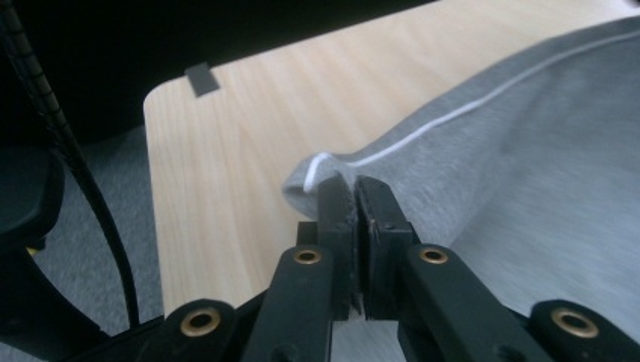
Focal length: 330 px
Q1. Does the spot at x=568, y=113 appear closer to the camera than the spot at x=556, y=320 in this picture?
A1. no

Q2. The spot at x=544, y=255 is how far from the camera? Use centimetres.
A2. 16.6

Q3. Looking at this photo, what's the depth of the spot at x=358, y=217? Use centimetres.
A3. 9.3

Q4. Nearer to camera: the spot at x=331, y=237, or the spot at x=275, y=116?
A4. spot at x=331, y=237

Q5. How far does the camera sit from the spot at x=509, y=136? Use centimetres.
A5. 20.7

